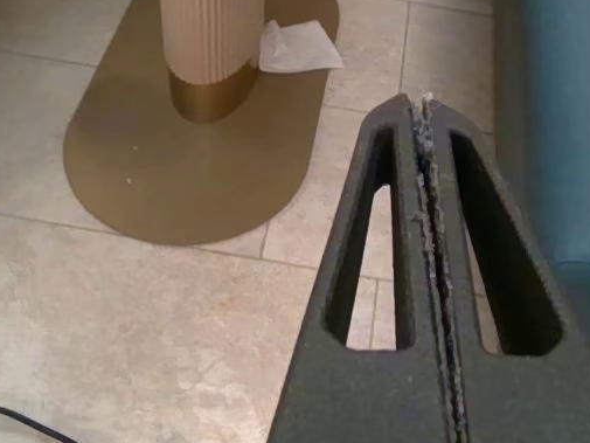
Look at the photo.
### Please determine how far apart the spot at (91, 322) and the spot at (264, 98) are.
A: 46.4 cm
B: 24.6 cm
A

### Determine the distance from the spot at (346, 120) to the spot at (108, 14).
A: 47.5 cm
B: 267.4 cm
C: 84.4 cm
D: 150.3 cm
A

### please estimate depth for the spot at (91, 322)
A: 59.8 cm
B: 34.8 cm
C: 175.9 cm
D: 102.5 cm
D

### I'd like the distance from the camera to the spot at (112, 267).
A: 107.4 cm
B: 54.4 cm
A

### how far the spot at (112, 267) from the spot at (103, 216)
A: 15.1 cm
B: 9.3 cm
C: 24.4 cm
D: 5.7 cm
B

### depth from camera for the spot at (264, 98)
A: 64.6 cm
B: 247.5 cm
C: 33.0 cm
D: 126.5 cm
D

